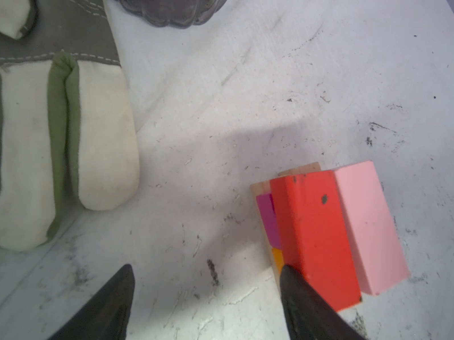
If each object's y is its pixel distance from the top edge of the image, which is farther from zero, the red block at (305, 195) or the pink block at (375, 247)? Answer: The pink block.
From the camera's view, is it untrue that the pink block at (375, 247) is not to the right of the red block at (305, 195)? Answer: Yes.
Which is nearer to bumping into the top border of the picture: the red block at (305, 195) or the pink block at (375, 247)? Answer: The red block.
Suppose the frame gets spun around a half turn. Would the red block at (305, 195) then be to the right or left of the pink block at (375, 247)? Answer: Right.
